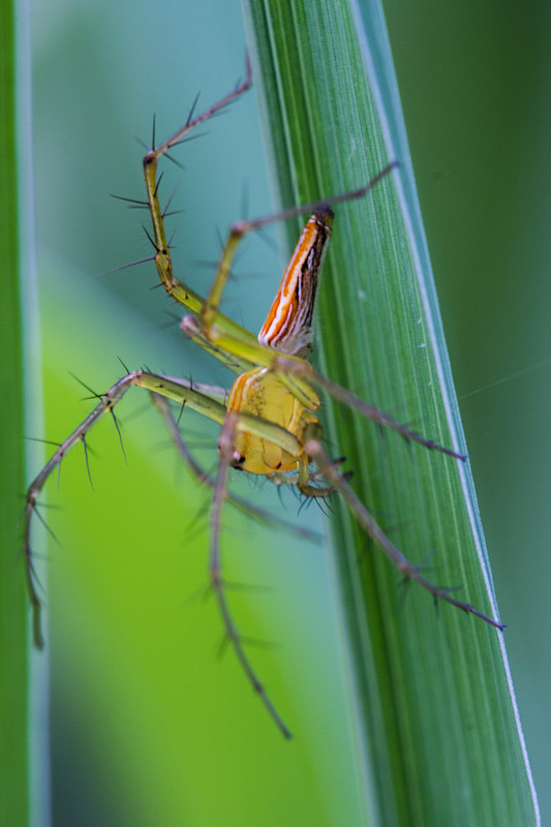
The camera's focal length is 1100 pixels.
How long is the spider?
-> 2.4 centimetres
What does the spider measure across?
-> 1.4 centimetres
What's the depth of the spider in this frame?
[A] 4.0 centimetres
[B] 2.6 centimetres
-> [A]
